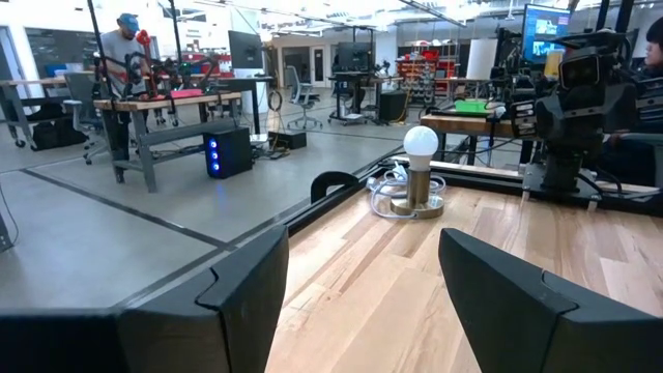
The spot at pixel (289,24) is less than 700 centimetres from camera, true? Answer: Yes
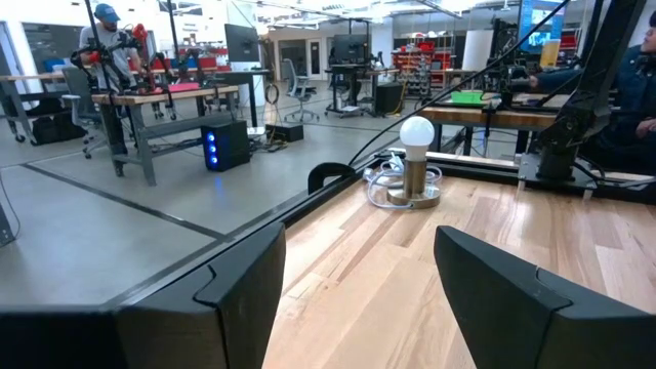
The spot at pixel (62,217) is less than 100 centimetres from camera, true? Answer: No
